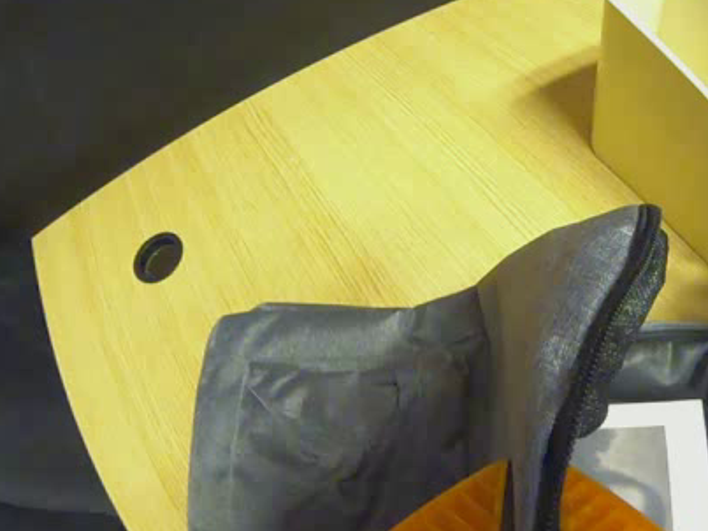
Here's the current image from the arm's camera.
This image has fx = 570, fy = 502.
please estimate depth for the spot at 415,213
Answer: 471 mm
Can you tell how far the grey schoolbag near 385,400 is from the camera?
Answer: 374 mm
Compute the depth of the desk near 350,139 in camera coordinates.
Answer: 534 mm
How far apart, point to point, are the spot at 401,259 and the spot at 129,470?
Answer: 309 mm
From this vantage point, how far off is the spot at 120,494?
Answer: 410 mm
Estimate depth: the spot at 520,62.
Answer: 540 mm
